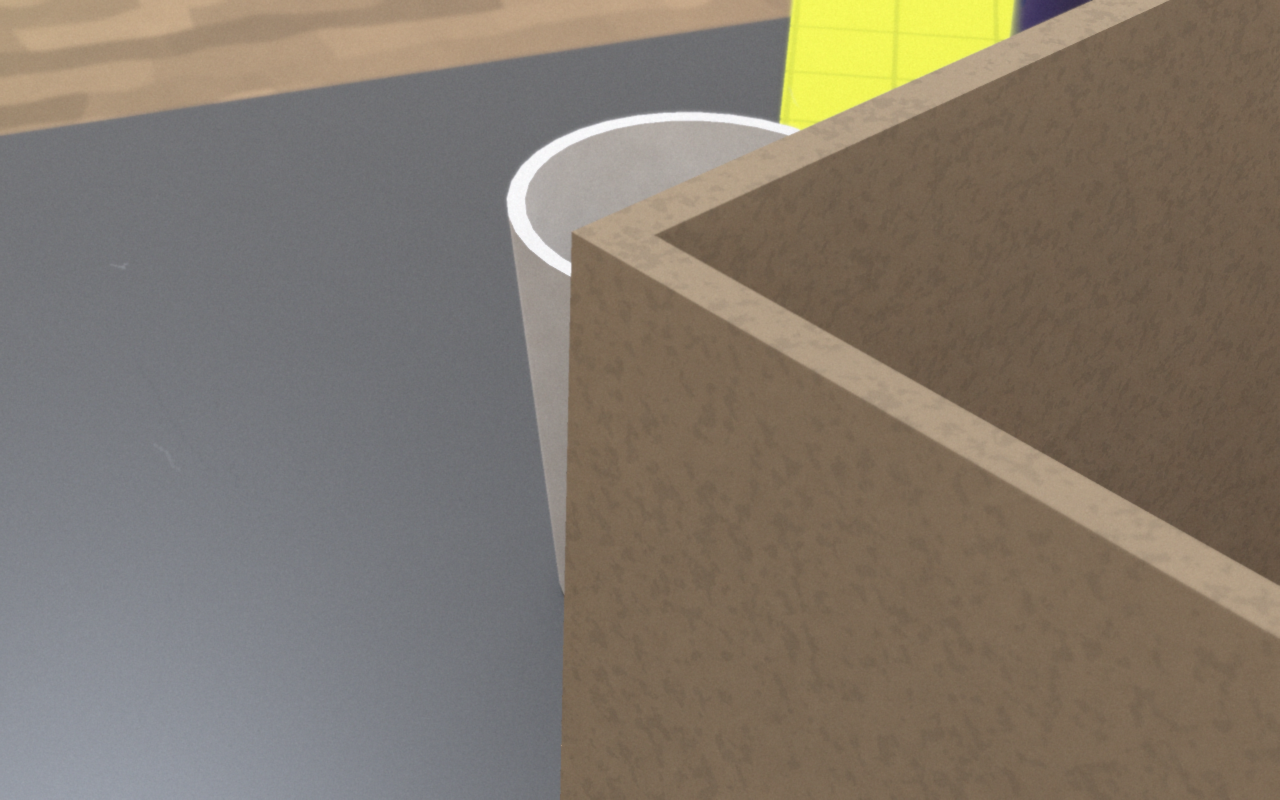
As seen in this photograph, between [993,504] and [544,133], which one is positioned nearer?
[993,504]

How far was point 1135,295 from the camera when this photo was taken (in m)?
0.368

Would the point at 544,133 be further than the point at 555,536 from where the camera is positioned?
Yes

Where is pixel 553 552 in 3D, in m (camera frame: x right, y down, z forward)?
(-0.016, 0.029, 0.531)

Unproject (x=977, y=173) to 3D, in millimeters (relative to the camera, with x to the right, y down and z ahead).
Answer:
(39, -26, 330)

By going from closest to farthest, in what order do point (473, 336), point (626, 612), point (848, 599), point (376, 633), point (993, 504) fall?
point (993, 504) < point (848, 599) < point (626, 612) < point (376, 633) < point (473, 336)

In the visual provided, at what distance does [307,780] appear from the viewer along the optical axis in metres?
0.476

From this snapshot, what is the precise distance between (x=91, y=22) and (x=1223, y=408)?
81.42 inches

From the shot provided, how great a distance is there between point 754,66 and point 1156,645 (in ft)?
1.512

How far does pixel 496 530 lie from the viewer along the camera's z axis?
53.7 cm

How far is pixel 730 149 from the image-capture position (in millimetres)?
508

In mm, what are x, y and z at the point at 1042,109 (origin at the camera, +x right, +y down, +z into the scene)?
(47, -34, 334)

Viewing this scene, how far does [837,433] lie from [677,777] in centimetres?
6.0

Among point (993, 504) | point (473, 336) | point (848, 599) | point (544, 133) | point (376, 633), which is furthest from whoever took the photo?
point (544, 133)

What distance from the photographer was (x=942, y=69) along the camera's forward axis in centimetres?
32.6

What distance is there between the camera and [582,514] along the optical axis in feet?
1.019

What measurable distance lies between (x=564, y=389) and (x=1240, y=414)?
12.4cm

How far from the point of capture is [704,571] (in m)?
0.298

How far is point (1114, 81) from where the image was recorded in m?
0.342

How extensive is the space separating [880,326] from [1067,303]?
0.038 metres

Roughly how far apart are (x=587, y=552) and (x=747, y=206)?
4.3 cm

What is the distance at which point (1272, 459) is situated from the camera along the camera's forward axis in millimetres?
418

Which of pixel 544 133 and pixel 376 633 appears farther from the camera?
pixel 544 133
